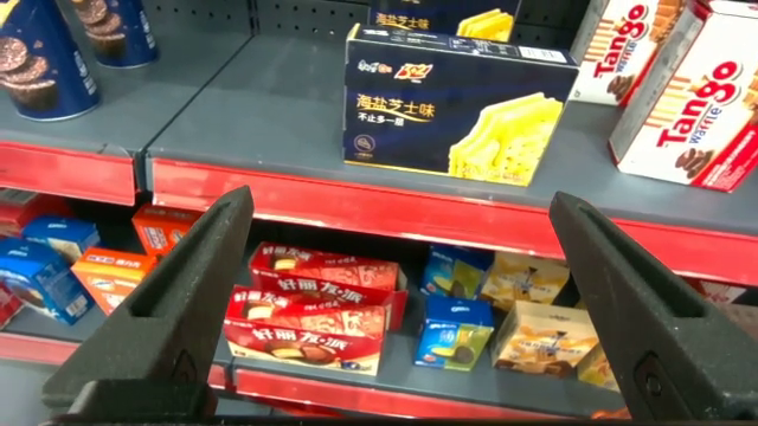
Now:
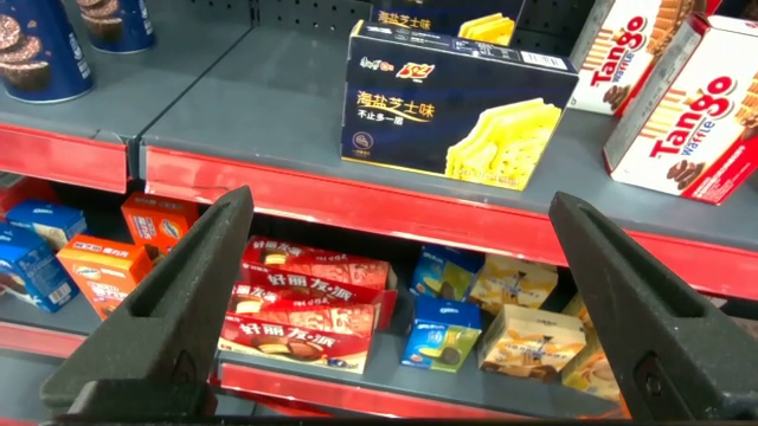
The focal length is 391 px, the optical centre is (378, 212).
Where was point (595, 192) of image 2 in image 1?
[601, 184]
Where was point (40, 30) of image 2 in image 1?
[46, 49]
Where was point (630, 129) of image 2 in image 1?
[635, 119]
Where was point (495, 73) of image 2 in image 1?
[494, 70]
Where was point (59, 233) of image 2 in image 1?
[74, 247]
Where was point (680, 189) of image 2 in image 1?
[689, 178]
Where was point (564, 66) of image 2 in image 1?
[563, 59]
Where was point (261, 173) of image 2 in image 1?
[267, 180]
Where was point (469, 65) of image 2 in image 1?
[467, 63]
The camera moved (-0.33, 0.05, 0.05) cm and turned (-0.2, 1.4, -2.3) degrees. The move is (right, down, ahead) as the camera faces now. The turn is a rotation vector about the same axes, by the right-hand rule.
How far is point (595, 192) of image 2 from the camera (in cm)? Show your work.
Same point in image 1: (601, 184)
Lens distortion: small
With the camera's turn undone = (601, 184) rotated by (0.2, -1.4, 2.3) degrees = (590, 192)
Shift in x = 590 - 595 = -5 px, too small to triangulate
Estimated depth ~ 30.5 cm
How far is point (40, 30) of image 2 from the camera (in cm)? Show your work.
Same point in image 1: (46, 49)
Lens distortion: small
With the camera's turn undone = (46, 49) rotated by (0.2, -1.4, 2.3) degrees = (36, 30)
Shift in x = 36 - 40 = -4 px, too small to triangulate
Estimated depth ~ 27.9 cm
